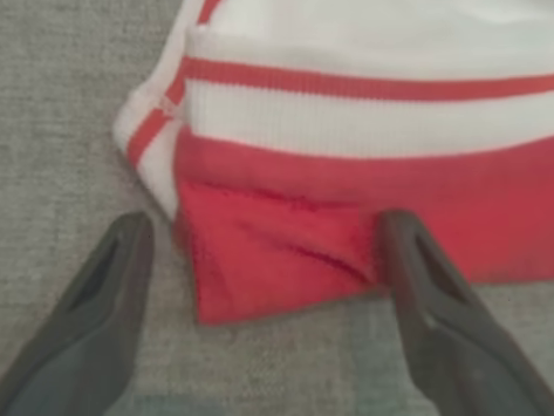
Depth of the spot at (x=77, y=225) from the viewer? No need to be exact. Spell it out.
=> Eleven centimetres
Guess how far the spot at (x=512, y=282) is from the lens. No need to be exact. Spell it out.
=> Twelve centimetres
Distance of the spot at (x=8, y=27) relative to the spot at (x=77, y=225)? No need to be exact. Spell it out.
=> Four centimetres
Can you estimate how far the spot at (x=417, y=58) is from the spot at (x=512, y=282)? No need to be exact. Spell it out.
=> Five centimetres
